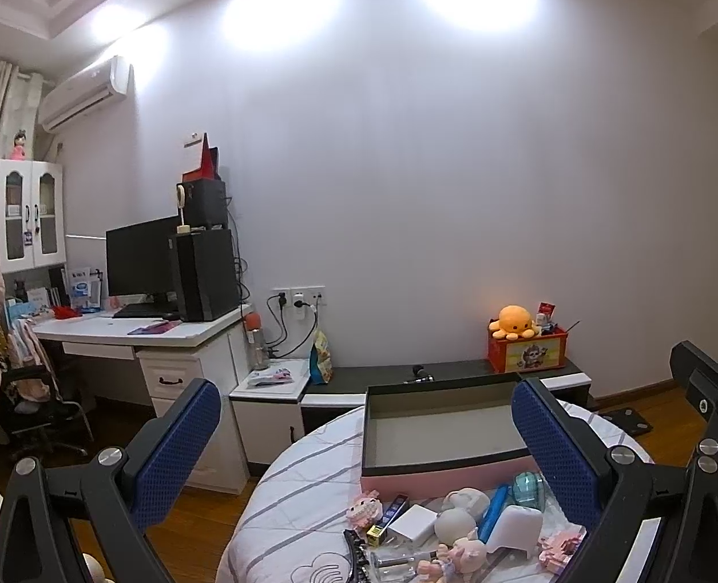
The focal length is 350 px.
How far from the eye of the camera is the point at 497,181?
1.432m

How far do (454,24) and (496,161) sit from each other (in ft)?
2.441

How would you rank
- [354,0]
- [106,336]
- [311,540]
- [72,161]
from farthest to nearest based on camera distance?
[72,161], [354,0], [106,336], [311,540]

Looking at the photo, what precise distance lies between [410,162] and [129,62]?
187.5cm

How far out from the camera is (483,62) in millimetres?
1334

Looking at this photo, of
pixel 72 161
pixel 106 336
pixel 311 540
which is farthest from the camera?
pixel 72 161

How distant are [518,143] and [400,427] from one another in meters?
1.393

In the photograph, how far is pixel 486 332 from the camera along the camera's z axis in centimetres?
155.1

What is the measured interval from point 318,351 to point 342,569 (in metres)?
1.188

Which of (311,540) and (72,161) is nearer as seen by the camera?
(311,540)

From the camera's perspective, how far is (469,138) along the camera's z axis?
141.2 centimetres

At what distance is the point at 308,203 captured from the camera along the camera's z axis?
5.047ft

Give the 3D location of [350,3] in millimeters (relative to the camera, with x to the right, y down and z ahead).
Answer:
(-48, -1444, 1338)

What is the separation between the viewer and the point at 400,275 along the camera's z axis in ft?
5.086

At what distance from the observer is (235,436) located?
4.386 feet

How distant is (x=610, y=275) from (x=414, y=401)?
4.763ft

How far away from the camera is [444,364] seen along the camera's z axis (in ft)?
5.113

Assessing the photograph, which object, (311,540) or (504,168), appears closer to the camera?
(311,540)

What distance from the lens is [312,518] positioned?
36.2 cm

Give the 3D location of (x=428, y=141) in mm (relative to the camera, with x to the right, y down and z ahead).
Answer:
(305, -660, 1435)

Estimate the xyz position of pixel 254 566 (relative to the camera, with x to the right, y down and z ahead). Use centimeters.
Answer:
(-11.3, 29.7, 28.1)

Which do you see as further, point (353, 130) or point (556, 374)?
point (353, 130)

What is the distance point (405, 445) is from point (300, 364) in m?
1.129
